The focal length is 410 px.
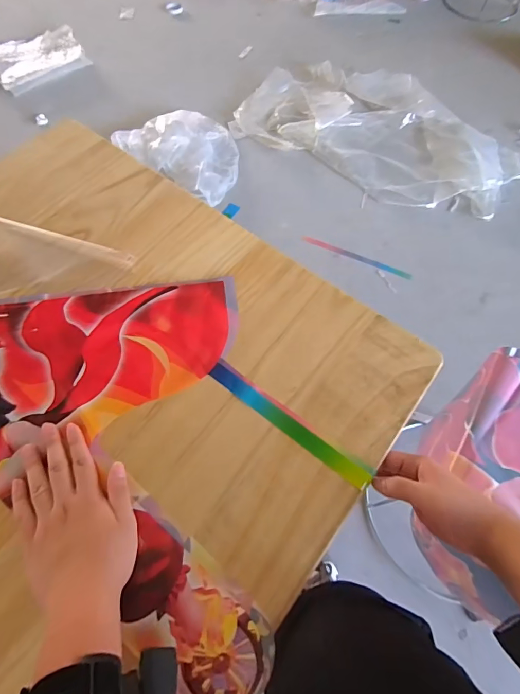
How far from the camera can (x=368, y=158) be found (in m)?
1.282

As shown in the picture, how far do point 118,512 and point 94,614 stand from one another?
0.287ft

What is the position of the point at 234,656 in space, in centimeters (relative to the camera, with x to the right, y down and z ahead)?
(-2.3, 26.0, 38.3)

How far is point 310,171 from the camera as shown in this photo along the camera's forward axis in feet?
4.234

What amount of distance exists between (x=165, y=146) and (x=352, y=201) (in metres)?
0.642

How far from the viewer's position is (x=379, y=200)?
51.36 inches

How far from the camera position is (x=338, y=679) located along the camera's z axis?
16.92 inches

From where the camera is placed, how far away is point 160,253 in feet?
1.925

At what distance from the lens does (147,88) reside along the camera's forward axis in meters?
1.625

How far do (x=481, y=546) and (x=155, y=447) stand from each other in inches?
13.73

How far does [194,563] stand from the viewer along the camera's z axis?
0.434m

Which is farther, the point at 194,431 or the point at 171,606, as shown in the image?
the point at 194,431

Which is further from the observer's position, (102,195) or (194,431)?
(102,195)

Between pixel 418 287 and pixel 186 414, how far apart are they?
86.2 centimetres

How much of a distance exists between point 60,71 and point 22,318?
4.756ft

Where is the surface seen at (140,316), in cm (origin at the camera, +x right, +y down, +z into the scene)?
(-16.2, -4.4, 54.3)

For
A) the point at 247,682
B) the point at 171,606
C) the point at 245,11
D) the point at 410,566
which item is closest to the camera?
the point at 247,682

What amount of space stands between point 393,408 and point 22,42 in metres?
2.019

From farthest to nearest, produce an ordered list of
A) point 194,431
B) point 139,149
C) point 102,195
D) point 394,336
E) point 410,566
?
point 139,149 > point 410,566 > point 102,195 > point 394,336 > point 194,431

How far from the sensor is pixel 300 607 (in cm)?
45.5

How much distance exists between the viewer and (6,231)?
0.588 m

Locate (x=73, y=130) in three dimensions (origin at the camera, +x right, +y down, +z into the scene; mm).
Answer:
(-342, -397, 693)

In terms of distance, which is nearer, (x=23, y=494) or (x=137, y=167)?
(x=23, y=494)
